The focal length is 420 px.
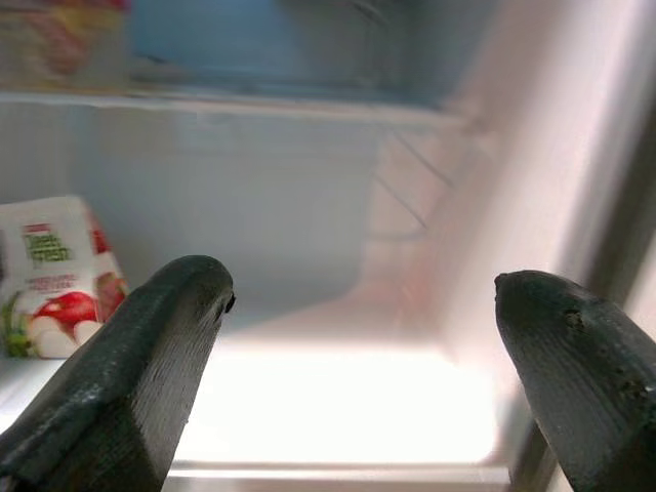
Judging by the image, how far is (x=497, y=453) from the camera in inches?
9.40

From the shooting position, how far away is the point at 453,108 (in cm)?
29.9

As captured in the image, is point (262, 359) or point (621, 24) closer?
point (621, 24)

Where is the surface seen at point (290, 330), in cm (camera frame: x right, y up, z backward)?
(-3.1, -7.6, -35.6)

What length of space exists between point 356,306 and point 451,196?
14.6cm

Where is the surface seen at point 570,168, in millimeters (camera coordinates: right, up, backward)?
(107, 32, -183)

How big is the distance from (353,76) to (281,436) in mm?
387

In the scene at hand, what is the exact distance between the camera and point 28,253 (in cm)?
29.7

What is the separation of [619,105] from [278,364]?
0.261 metres

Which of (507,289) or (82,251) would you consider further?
(82,251)

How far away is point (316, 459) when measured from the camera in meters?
0.247

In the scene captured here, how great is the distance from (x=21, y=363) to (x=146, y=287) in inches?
11.67

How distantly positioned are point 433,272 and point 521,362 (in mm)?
256

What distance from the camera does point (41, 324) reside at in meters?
0.294

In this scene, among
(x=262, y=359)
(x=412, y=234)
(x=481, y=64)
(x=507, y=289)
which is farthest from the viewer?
(x=412, y=234)

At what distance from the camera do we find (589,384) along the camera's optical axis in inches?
2.65

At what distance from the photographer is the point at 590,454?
0.068m

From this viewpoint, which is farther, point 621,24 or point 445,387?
point 445,387

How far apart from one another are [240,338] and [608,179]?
0.900 feet

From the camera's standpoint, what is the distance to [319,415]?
273mm

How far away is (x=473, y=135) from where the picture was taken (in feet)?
0.889

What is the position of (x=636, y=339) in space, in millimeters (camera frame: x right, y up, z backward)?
(48, -15, -65)

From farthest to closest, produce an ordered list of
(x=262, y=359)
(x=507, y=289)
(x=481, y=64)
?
(x=262, y=359) → (x=481, y=64) → (x=507, y=289)
